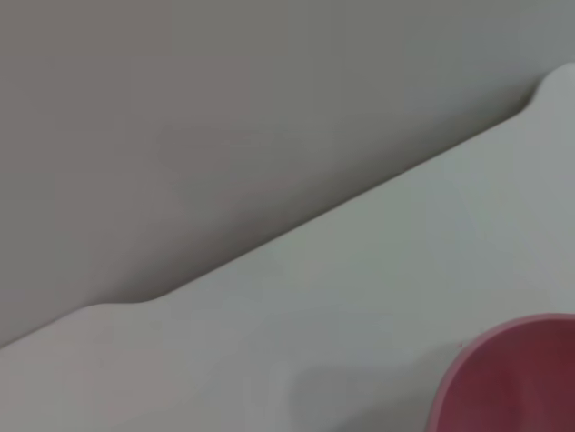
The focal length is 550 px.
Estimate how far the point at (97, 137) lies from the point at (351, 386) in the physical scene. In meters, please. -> My estimate is 0.206 m.
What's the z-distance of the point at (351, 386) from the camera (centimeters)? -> 33.1 cm.
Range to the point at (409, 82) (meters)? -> Estimated at 0.400 m.
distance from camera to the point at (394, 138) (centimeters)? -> Its depth is about 43.6 cm.
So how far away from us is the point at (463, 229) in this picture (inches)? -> Depth: 15.2 in.
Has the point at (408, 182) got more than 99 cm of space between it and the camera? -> Nope.
